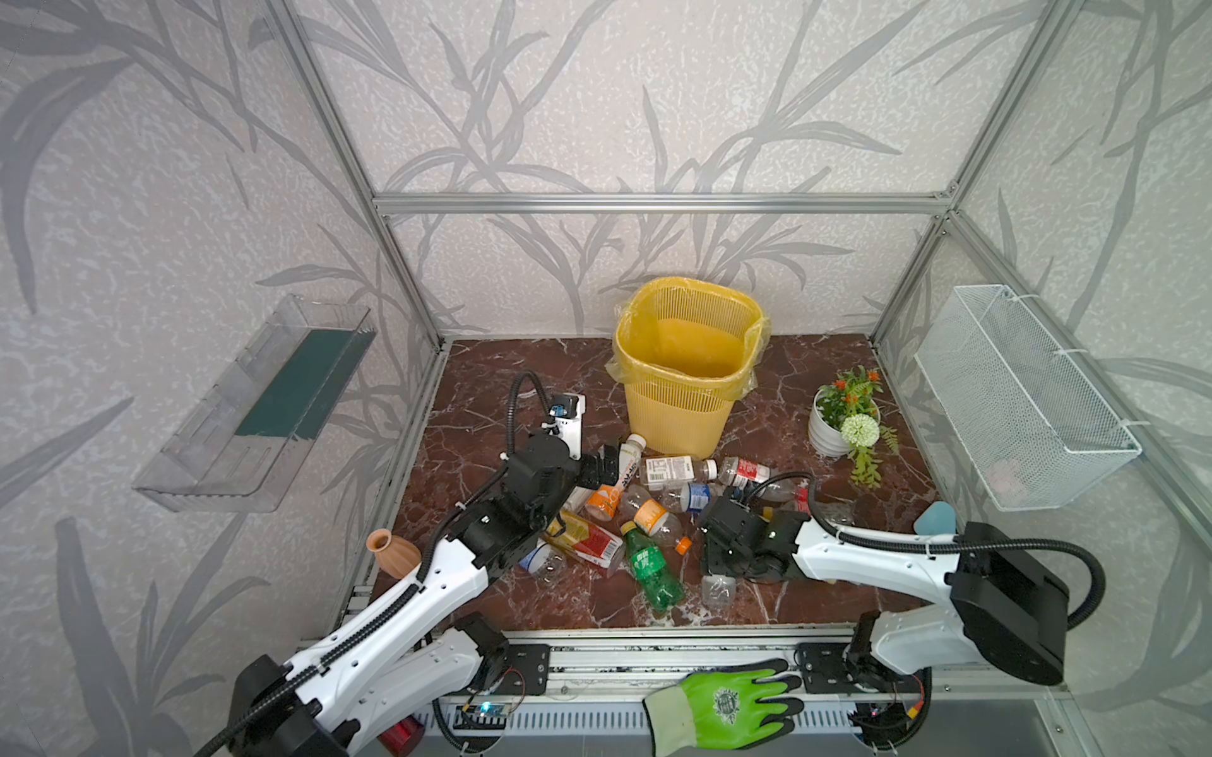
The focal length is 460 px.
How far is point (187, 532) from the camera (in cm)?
59.1
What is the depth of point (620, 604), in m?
0.820
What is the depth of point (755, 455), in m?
1.011
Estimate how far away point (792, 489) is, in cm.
93.5
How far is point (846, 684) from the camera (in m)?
0.731
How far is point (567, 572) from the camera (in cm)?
84.7
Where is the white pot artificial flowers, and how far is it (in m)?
(845, 414), 0.905 m
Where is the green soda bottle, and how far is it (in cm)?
(661, 587), 83.5 cm
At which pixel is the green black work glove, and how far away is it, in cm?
(736, 705), 70.3 cm
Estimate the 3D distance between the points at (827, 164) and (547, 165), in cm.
55.8
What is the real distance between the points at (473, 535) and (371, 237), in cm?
76.4
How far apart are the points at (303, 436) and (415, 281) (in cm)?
58.0
